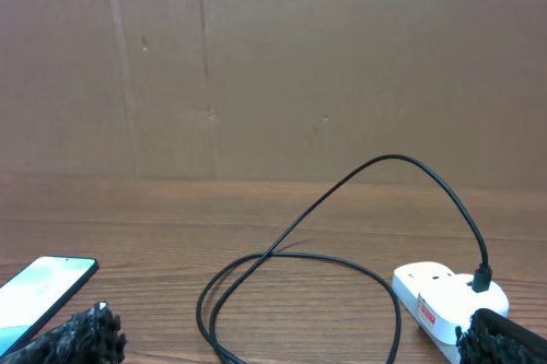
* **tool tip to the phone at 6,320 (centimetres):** 36.6
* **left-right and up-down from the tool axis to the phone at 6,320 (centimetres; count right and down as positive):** (-27.2, 17.0)
